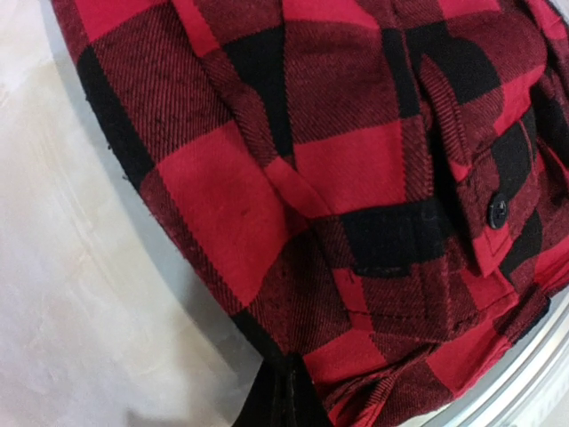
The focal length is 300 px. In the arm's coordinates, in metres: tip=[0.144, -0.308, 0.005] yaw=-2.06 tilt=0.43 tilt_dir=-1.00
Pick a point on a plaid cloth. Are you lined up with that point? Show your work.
Plaid cloth: at (352, 162)
Going straight down, the gripper lands at: (283, 365)
Error right in the image ≈ 0.014 m
Error up in the image ≈ 0.065 m
Image right, in the arm's axes = (cos(yaw), sin(yaw)) = (cos(-2.06), sin(-2.06)) = (-0.470, -0.883)
Image up, in the arm's axes = (-sin(yaw), cos(yaw)) = (0.883, -0.470)
Move = error right * image right + error up * image up = 0.014 * (-0.470, -0.883) + 0.065 * (0.883, -0.470) = (0.051, -0.043) m
New position = tip + move = (0.144, -0.308) + (0.051, -0.043) = (0.195, -0.351) m
Distance to move = sqrt(0.051^2 + (-0.043)^2) = 0.067 m
Lined up (within 0.02 m)? 0.067 >= 0.02, so no
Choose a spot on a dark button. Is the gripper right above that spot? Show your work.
Dark button: at (499, 204)
Going straight down, the gripper lands at: (283, 365)
Error right in the image ≈ 0.072 m
Error up in the image ≈ 0.054 m
Image right, in the arm's axes = (cos(yaw), sin(yaw)) = (cos(-2.06), sin(-2.06)) = (-0.470, -0.883)
Image up, in the arm's axes = (-sin(yaw), cos(yaw)) = (0.883, -0.470)
Move = error right * image right + error up * image up = 0.072 * (-0.470, -0.883) + 0.054 * (0.883, -0.470) = (0.014, -0.089) m
New position = tip + move = (0.144, -0.308) + (0.014, -0.089) = (0.158, -0.397) m
Distance to move = sqrt(0.014^2 + (-0.089)^2) = 0.090 m
Lined up (within 0.02 m)? 0.090 >= 0.02, so no
